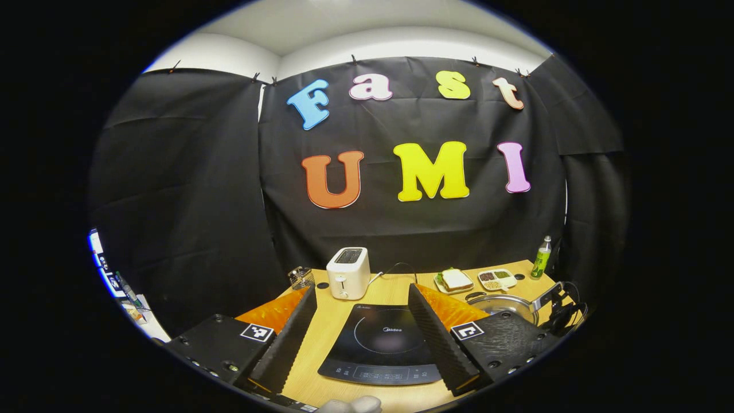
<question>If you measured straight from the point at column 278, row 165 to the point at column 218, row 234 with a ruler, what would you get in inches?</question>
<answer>20.3 inches</answer>
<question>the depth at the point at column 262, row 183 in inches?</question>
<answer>35.8 inches</answer>
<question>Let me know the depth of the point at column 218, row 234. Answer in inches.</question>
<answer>25.1 inches</answer>
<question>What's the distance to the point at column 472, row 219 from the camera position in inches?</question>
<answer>30.1 inches</answer>
